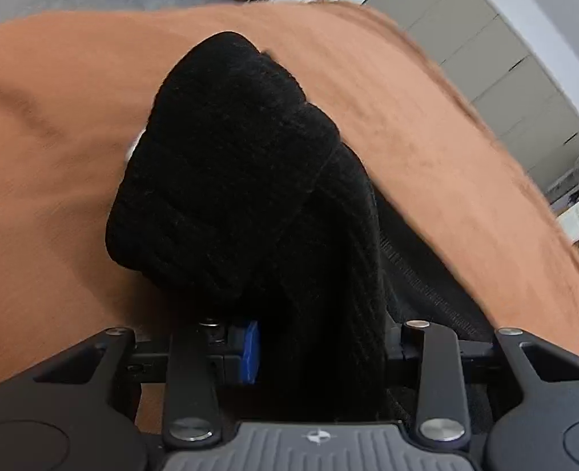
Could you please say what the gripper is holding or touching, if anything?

A piece of soft black fabric.

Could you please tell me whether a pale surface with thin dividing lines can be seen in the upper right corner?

Yes, a pale surface with thin lines is visible there.

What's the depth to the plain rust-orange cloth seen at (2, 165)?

It's roughly 6.6 inches from the lens.

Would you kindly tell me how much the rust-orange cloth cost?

Sorry, the photo can't show its price.

